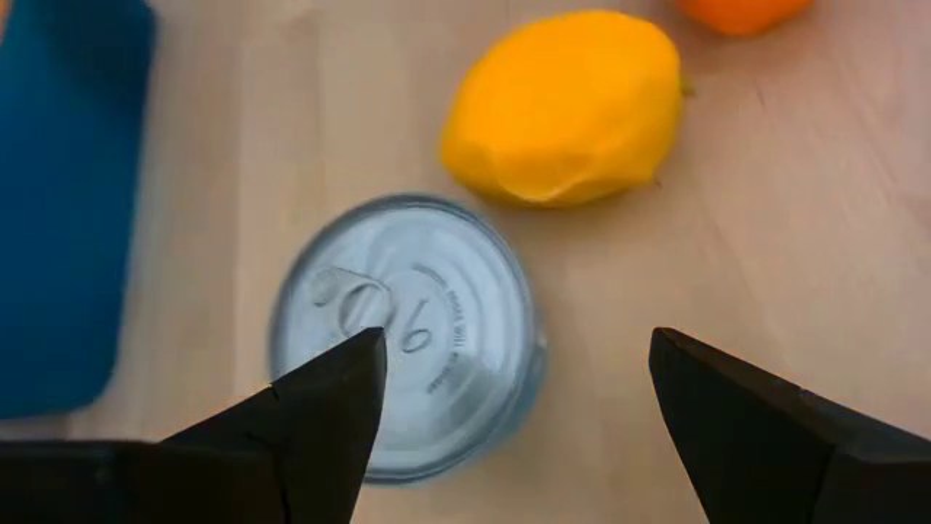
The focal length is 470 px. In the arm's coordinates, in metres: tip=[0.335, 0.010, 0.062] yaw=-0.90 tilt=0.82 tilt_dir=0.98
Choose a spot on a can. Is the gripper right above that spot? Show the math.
Can: at (405, 334)
Going straight down, the gripper lands at: (535, 369)
Offset right in the image ≈ -0.038 m
Offset up in the image ≈ 0.012 m
Image right, in the arm's axes = (cos(yaw), sin(yaw)) = (cos(-0.90), sin(-0.90)) = (0.622, -0.783)
Image up, in the arm's axes = (-sin(yaw), cos(yaw)) = (0.783, 0.622)
Move = offset right × image right + offset up × image up = -0.038 × (0.622, -0.783) + 0.012 × (0.783, 0.622) = (-0.014, 0.037) m
Goal = tip + move = (0.335, 0.010) + (-0.014, 0.037) = (0.321, 0.047) m
Length of the move = √((-0.014)² + 0.037²) = 0.040 m
Lined up (within 0.02 m)? 0.040 ≥ 0.02, so no
